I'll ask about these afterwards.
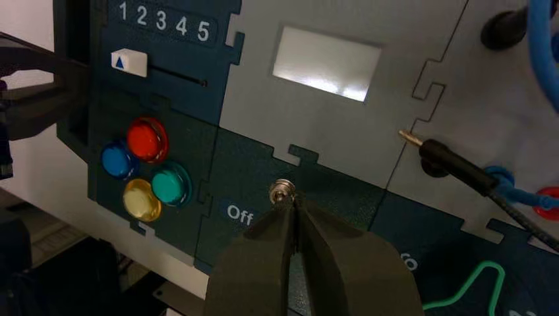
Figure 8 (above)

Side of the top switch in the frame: left.
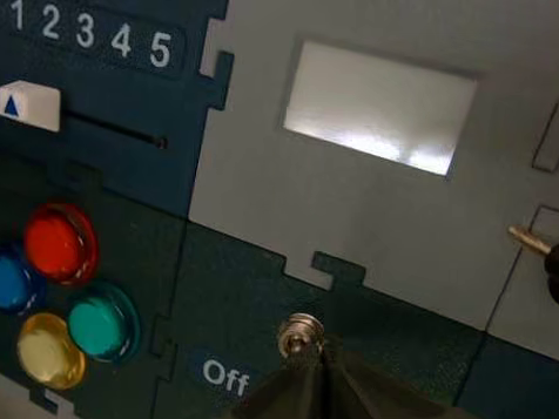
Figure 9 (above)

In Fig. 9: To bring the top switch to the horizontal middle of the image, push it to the right.
